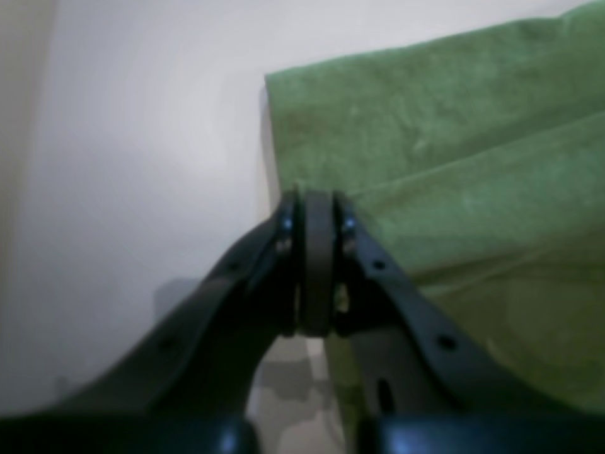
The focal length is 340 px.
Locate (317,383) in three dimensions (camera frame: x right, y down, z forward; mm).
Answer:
(8, 79, 172)

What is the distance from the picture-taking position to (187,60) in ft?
0.551

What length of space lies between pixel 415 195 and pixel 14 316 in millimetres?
224

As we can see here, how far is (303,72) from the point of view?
6.12 inches

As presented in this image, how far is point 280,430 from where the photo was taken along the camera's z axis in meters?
0.176

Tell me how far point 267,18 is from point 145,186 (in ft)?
0.331

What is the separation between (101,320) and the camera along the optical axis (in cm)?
18.5

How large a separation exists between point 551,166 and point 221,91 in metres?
0.154

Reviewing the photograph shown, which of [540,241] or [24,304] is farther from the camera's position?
[24,304]

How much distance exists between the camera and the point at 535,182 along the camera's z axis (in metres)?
0.145

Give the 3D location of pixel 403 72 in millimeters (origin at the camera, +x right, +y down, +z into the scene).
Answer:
(44, -67, 149)

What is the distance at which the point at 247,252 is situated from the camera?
9.1 cm

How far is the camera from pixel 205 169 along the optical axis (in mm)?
171

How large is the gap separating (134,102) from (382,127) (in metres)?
0.122

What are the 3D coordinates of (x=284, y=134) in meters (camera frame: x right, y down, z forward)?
(-0.008, -0.041, 0.154)

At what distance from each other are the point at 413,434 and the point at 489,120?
0.490 feet

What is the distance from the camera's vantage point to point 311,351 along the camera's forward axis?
17.1 cm

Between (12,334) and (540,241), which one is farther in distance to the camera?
(12,334)

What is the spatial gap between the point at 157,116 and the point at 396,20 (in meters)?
0.122

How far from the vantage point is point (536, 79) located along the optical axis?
14.7 cm
